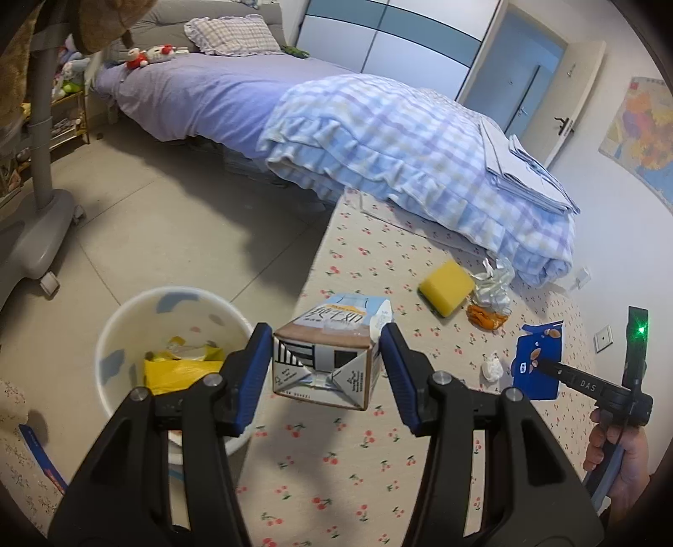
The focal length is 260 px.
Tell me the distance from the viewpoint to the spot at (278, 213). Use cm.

84.6cm

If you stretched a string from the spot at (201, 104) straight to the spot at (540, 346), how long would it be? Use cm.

93.3cm

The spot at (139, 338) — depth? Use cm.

24.7cm

